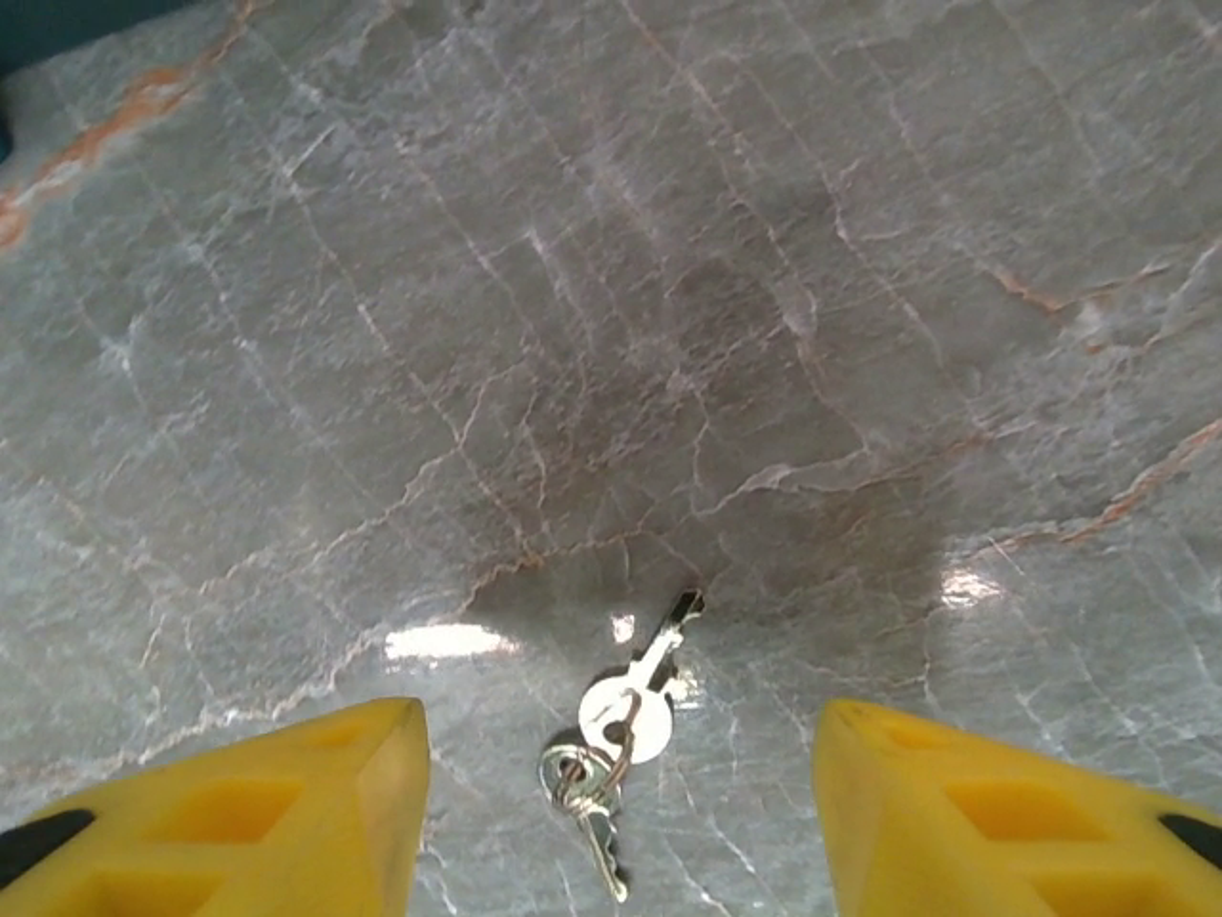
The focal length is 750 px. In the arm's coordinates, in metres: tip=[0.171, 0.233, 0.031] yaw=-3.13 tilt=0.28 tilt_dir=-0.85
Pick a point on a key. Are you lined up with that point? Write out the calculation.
Key: at (631, 717)
Where the gripper would land: (644, 658)
Gap right in the image ≈ -0.002 m
Gap up in the image ≈ -0.010 m
Image right, in the arm's axes = (cos(yaw), sin(yaw)) = (cos(-3.13), sin(-3.13)) = (-1.000, -0.012)
Image up, in the arm's axes = (-sin(yaw), cos(yaw)) = (0.012, -1.000)
Move = gap right * image right + gap up * image up = -0.002 * (-1.000, -0.012) + (-0.010) * (0.012, -1.000) = (0.002, 0.010) m
New position = tip + move = (0.171, 0.233) + (0.002, 0.010) = (0.173, 0.243) m
Length of the move = sqrt(0.002^2 + 0.010^2) = 0.010 m
Lined up (within 0.02 m)? 0.010 < 0.02, so yes
